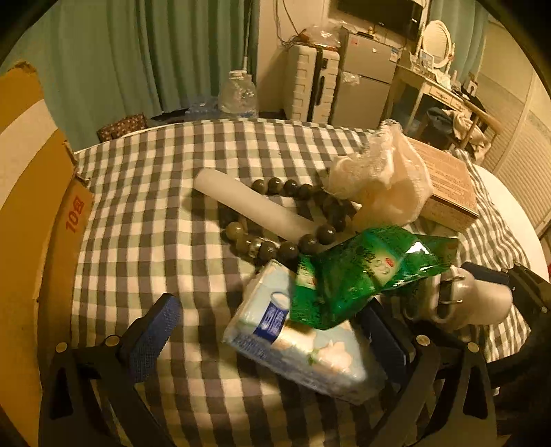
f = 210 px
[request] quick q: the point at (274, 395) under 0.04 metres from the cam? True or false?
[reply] False
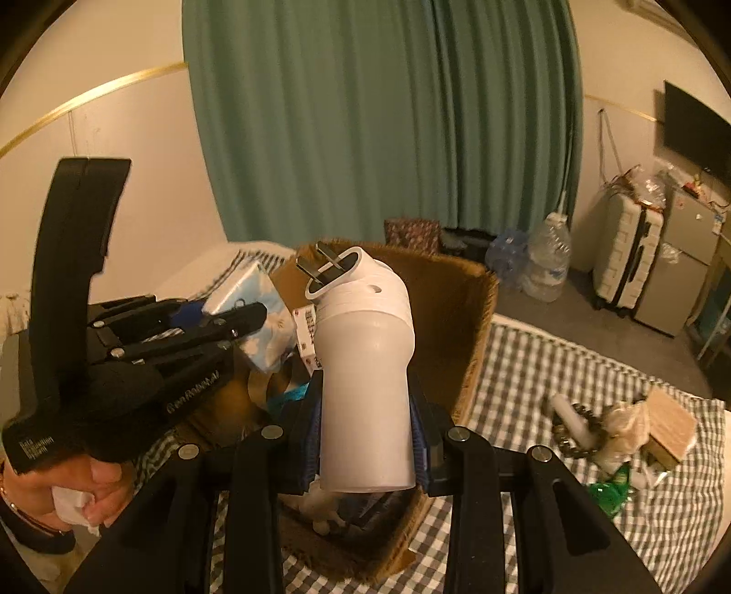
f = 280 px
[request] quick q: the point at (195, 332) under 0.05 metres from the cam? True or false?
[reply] False
